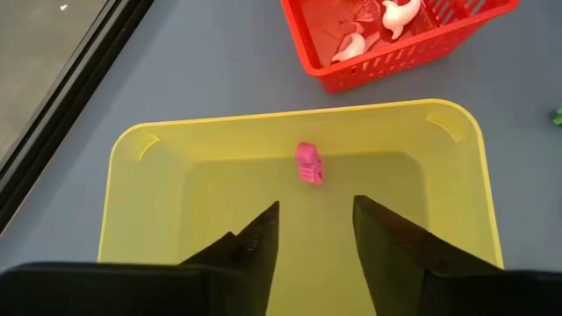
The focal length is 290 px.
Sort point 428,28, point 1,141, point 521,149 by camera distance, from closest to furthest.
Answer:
point 521,149
point 428,28
point 1,141

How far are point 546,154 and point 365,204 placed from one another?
15.9cm

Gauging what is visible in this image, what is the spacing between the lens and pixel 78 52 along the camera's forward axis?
0.815ft

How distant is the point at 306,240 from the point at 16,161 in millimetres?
250

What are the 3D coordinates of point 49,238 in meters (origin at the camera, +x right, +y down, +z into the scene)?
(-0.191, 0.063, 0.230)

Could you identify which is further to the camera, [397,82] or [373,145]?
[397,82]

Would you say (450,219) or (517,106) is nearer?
(450,219)

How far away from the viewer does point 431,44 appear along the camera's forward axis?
0.524 feet

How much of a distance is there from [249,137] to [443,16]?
0.511 feet

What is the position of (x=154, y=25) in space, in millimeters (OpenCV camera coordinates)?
(-117, -123, 256)

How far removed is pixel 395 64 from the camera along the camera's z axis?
179 mm

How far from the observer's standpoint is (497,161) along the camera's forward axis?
0.588 ft

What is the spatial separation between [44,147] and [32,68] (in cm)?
142.3

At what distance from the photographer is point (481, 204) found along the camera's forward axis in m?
0.124

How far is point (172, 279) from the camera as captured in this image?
35mm

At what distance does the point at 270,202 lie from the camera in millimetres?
200

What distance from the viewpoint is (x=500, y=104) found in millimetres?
186

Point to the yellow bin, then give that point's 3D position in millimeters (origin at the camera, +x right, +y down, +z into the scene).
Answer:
(299, 220), at (10, 41, 193)
